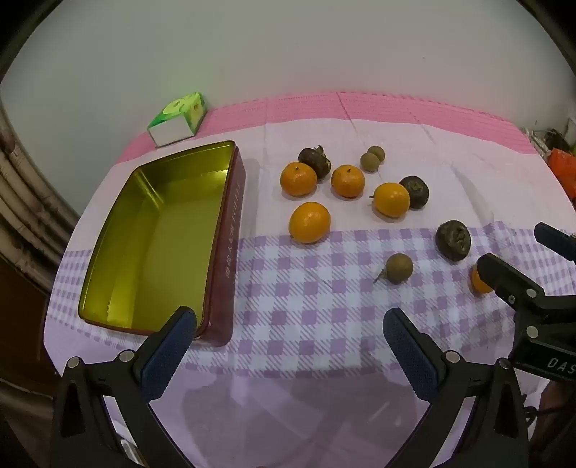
Input: Depth to the spot at (280, 142), please. I need it in mm.
Output: Roughly 321 millimeters.
Input: What depth would a depth sensor at the camera report for the spot at (382, 296) (mm)?
Output: Roughly 182 millimeters.
Input: I'm trying to tell which is farther from the camera, the spot at (397, 126) or the spot at (358, 196).
Output: The spot at (397, 126).
Input: how far away is the spot at (257, 202) from the camera in this shot
I need it in mm.
Output: Roughly 256 millimeters.
Input: For the spot at (469, 239) and the spot at (140, 332), whose distance to the camera is larger?
Output: The spot at (469, 239).
Input: Between the spot at (257, 202) and the spot at (140, 332), what's the distance (mm)?
Output: Roughly 186 millimeters.
Input: how far apart the spot at (280, 142) and the spot at (382, 296)
I need it in mm.
Output: Roughly 266 millimeters.
